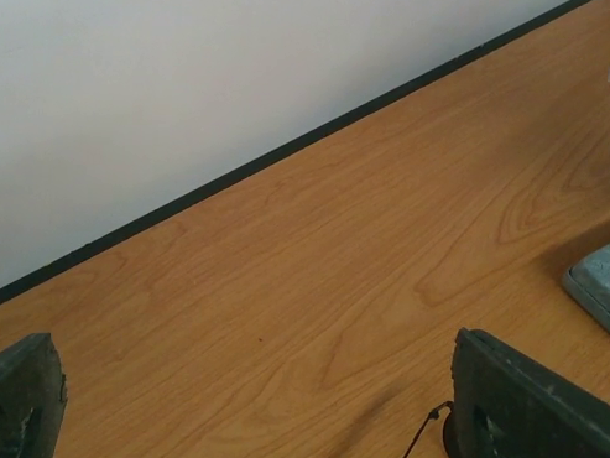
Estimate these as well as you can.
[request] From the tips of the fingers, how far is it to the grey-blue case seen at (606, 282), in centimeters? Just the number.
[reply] 35.0
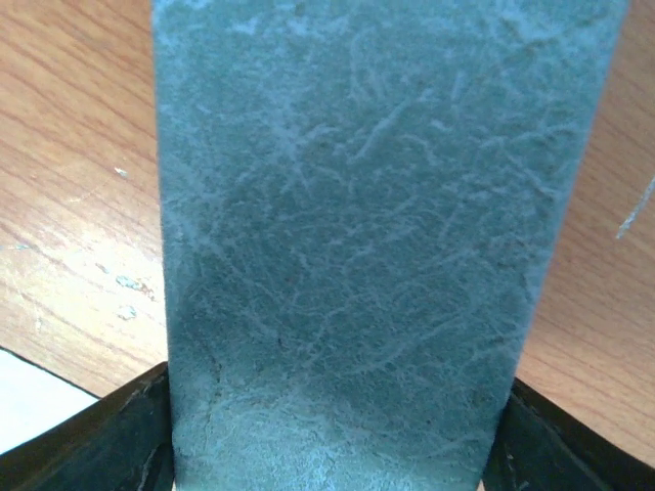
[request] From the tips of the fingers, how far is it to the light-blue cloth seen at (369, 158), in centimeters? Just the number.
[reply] 5.7
